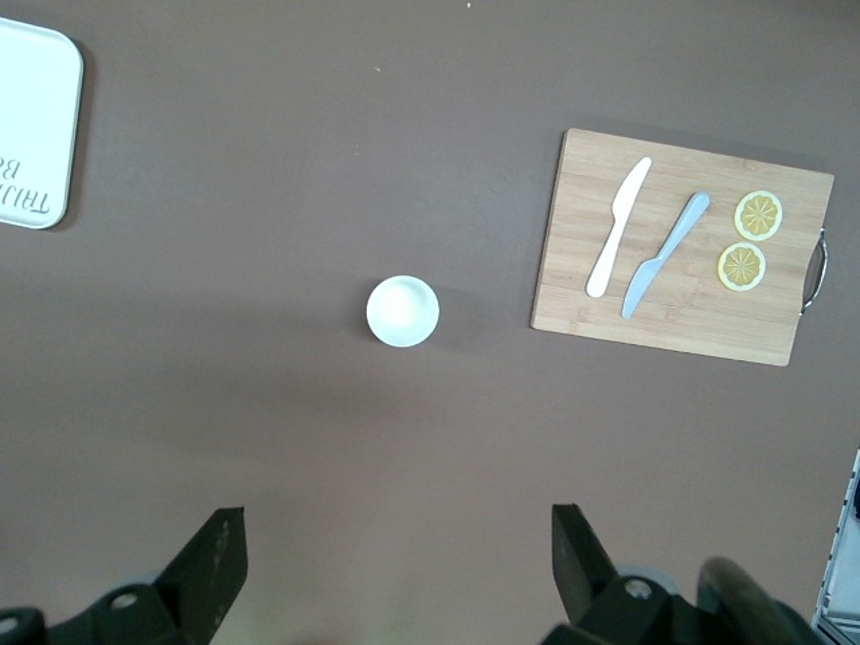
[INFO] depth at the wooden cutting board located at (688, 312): 63.3 centimetres
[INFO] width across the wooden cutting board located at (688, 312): 32.4 centimetres
